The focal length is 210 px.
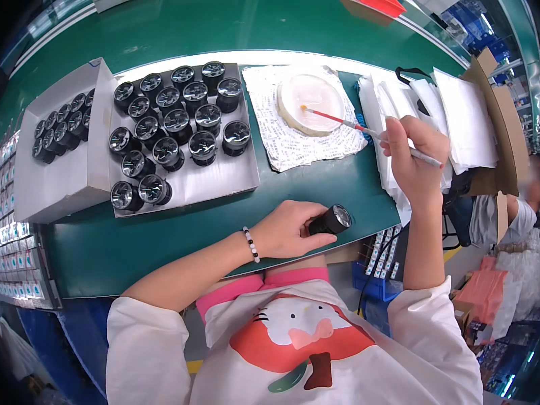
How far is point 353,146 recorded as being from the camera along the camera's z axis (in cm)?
34.8

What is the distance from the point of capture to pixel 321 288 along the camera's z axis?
0.46 meters

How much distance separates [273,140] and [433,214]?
247mm

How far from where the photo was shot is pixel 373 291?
99.0 centimetres

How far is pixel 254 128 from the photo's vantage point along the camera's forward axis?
308 mm

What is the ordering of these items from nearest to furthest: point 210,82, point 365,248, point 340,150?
point 210,82, point 340,150, point 365,248

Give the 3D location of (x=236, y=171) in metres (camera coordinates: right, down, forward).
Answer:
(-0.048, -0.045, 0.293)

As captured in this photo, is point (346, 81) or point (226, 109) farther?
point (346, 81)

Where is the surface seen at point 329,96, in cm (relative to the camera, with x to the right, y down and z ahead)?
(10.5, -19.5, 33.2)

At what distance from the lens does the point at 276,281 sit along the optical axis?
0.50m

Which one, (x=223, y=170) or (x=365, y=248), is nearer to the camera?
(x=223, y=170)

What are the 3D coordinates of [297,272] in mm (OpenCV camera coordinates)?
(70, 182, 516)

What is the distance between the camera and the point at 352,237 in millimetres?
339

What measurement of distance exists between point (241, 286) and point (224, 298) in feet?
0.16

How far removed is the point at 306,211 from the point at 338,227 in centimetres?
4.7

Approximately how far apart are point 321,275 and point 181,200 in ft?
1.34

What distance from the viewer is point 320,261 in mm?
527

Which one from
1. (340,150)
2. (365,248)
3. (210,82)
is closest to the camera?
(210,82)

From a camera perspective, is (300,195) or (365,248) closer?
(300,195)

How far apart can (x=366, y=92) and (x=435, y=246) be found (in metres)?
0.32

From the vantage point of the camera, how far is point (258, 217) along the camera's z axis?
29.4 centimetres

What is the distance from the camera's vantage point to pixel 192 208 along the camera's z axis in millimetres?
279

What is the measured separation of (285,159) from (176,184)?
0.17 meters
